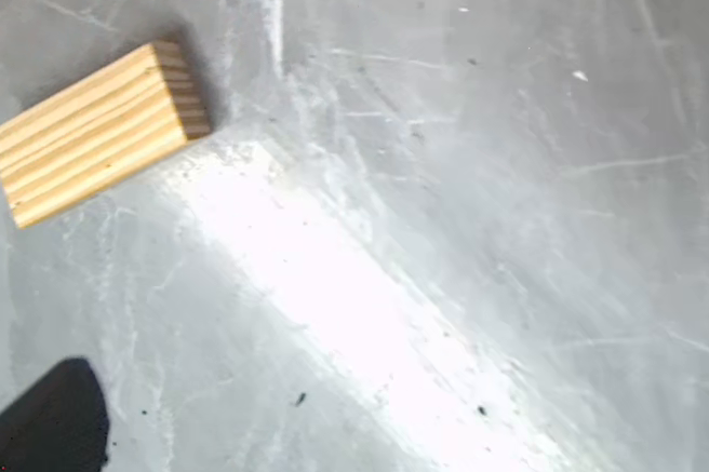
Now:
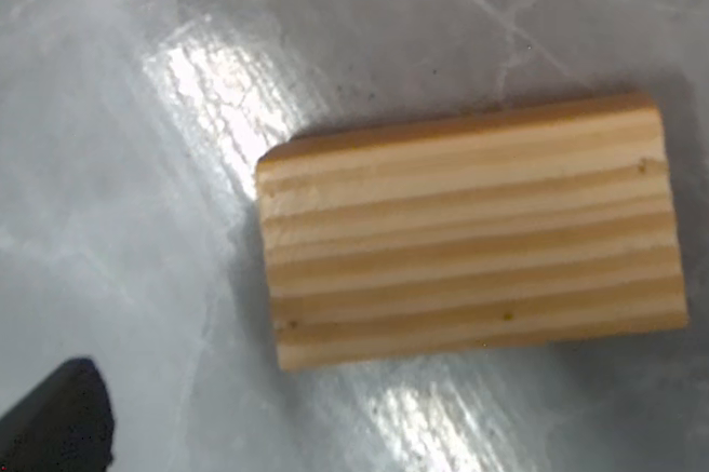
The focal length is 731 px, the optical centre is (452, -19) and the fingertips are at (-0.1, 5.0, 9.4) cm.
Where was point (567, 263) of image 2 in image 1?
[126, 130]
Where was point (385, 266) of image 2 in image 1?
[48, 162]
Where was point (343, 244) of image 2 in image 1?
[26, 159]
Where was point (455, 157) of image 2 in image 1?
[67, 97]
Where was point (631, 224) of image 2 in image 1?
[149, 101]
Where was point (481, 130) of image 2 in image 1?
[80, 80]
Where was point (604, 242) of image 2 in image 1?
[139, 114]
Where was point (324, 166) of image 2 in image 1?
[14, 123]
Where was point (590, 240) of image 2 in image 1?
[133, 115]
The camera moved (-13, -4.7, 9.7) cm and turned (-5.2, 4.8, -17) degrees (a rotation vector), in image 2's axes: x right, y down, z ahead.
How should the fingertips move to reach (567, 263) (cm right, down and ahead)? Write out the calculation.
Same point in image 1: (126, 130)
Lens distortion: small
Without the rotation = (126, 130) rotated by (5.2, -4.8, 17) degrees = (32, -46)
Disparity in x = 32 - 567 = -535 px
Pixels from centre = 32 - 452 = -420 px
Depth = (focal length * move right - pixels from centre * move ahead) / disparity = (731 * (-13) - (-420) * 9.7) / (-535) = (-9503 - (-4074)) / (-535) = -5429 / (-535) = 10.1 cm
Right of the camera ~ 1.6 cm
Down from the camera ~ 3.7 cm
From the fingertips = (right, down, depth) - fingertips = (1.6, 3.7, 10.1) - (-0.1, 5.0, 9.4) = (1.7, -1.3, 0.7) cm
Would closing now pinch that exact spot? maybe
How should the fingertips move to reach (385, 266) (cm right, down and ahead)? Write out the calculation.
Same point in image 1: (48, 162)
Lens distortion: small
Without the rotation = (48, 162) rotated by (5.2, -4.8, 17) degrees = (-58, -38)
Disparity in x = -58 - 385 = -443 px
Pixels from centre = -58 - 452 = -510 px
Depth = (focal length * move right - pixels from centre * move ahead) / disparity = (731 * (-13) - (-510) * 9.7) / (-443) = (-9503 - (-4947)) / (-443) = -4556 / (-443) = 10.3 cm
Right of the camera ~ -0.9 cm
Down from the camera ~ 3.8 cm
From the fingertips = (right, down, depth) - fingertips = (-0.9, 3.8, 10.3) - (-0.1, 5.0, 9.4) = (-0.8, -1.2, 0.9) cm
Would closing now pinch that exact spot? maybe
